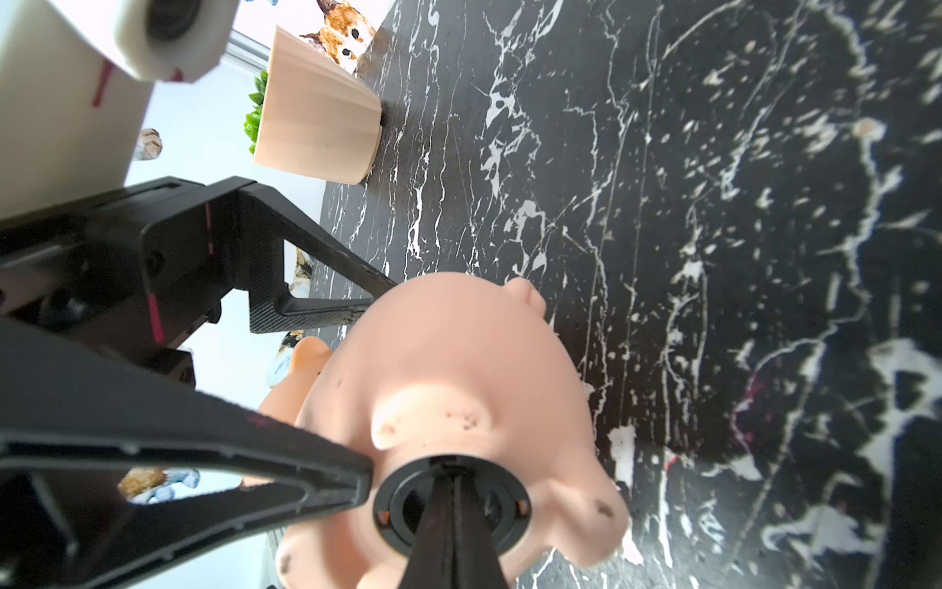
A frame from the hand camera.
[request] The peach plant pot at [319, 129] width?
[reply] around 119mm
[request] What's the straight distance from the pale pink piggy bank at [449, 373] over to the peach plant pot at [319, 129]?
[reply] around 355mm
